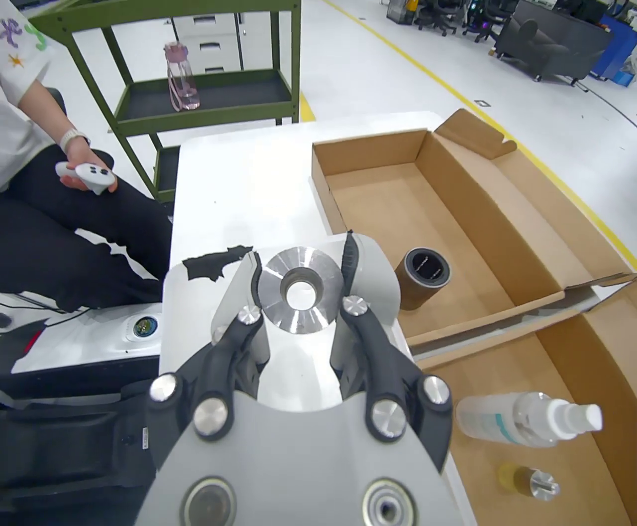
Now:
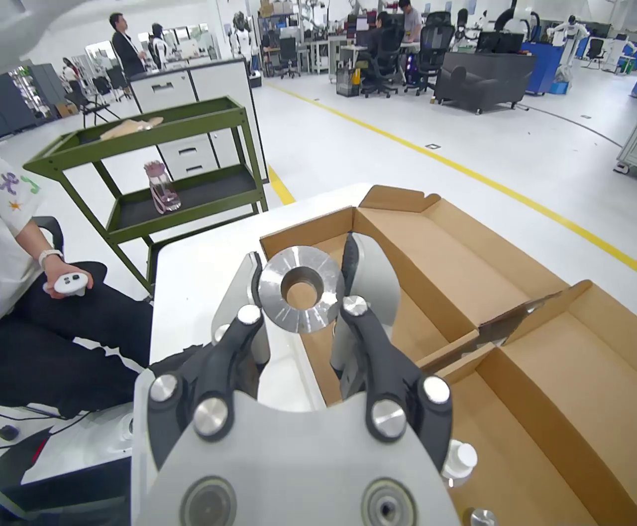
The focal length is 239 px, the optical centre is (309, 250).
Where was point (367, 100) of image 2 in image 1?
[419, 32]
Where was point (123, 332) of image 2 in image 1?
[134, 232]
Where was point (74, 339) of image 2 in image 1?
[77, 231]
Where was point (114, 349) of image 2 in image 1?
[120, 247]
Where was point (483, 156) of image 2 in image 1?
[532, 128]
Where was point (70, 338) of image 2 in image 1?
[72, 228]
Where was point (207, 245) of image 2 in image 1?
[239, 147]
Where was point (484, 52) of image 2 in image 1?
[563, 12]
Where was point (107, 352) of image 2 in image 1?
[113, 250]
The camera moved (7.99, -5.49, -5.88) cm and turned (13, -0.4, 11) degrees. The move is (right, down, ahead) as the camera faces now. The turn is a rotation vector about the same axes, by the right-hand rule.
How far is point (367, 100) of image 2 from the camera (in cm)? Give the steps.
In image 1: (419, 32)
Lens distortion: too large to triangulate
Estimated depth ≈ 359.6 cm
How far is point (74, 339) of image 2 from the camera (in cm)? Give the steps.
In image 1: (77, 231)
Lens distortion: too large to triangulate
Estimated depth ≈ 57.7 cm
